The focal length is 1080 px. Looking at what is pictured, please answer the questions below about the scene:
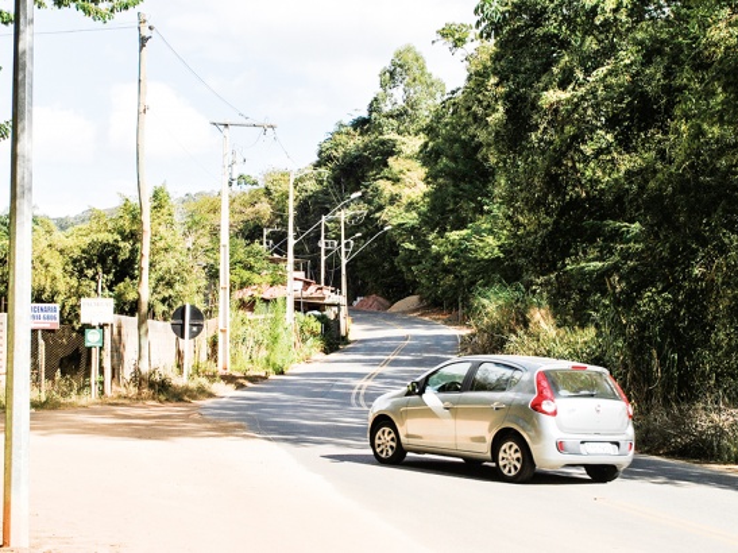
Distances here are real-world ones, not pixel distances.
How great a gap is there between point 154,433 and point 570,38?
45.2ft

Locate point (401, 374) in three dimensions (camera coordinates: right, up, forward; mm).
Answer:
(1219, -3694, 41038)

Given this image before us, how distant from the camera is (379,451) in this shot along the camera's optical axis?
1559cm

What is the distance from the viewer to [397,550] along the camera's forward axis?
882 cm

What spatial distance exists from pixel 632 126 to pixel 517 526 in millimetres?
15362

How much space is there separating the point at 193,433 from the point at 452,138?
146ft

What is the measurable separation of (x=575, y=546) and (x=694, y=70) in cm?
1187

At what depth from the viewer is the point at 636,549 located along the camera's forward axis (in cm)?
920

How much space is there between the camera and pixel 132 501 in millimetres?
11349

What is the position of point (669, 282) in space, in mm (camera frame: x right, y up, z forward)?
(5814, -118, 21204)

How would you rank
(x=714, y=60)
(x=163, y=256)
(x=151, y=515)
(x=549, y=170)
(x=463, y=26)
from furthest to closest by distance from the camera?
1. (x=163, y=256)
2. (x=463, y=26)
3. (x=549, y=170)
4. (x=714, y=60)
5. (x=151, y=515)

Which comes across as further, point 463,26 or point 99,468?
point 463,26

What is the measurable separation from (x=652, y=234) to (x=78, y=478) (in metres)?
12.4

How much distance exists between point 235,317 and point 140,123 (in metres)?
16.5

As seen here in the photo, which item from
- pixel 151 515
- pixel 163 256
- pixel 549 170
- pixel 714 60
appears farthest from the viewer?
pixel 163 256

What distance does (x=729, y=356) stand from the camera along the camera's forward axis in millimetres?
19093

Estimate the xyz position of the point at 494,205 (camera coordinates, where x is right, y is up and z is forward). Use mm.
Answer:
(5176, 2926, 45025)

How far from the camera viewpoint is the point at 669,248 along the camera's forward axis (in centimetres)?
2070

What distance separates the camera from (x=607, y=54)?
25715 millimetres

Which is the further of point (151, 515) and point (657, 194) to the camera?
point (657, 194)

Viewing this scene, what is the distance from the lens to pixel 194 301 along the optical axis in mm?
44679

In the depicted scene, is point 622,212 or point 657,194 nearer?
point 657,194

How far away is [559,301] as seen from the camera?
90.2 feet
